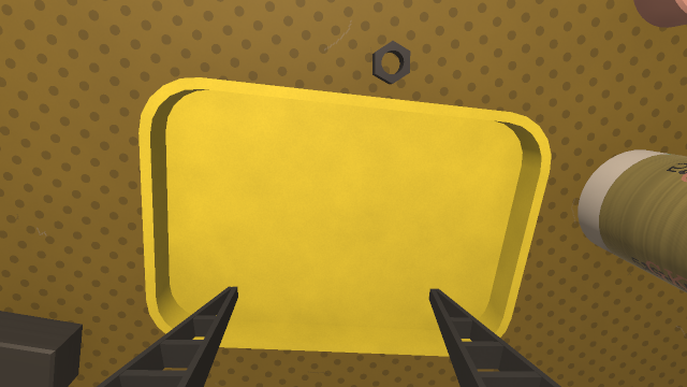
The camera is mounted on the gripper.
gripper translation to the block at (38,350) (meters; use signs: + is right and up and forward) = [-0.143, -0.052, 0.030]
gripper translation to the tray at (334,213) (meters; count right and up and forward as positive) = [0.000, 0.005, 0.061]
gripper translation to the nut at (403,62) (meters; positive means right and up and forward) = [0.032, 0.078, 0.064]
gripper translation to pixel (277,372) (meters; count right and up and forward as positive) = [-0.035, -0.094, 0.055]
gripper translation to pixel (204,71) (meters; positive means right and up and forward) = [-0.060, 0.074, 0.066]
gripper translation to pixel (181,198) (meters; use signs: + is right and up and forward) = [-0.076, 0.015, 0.058]
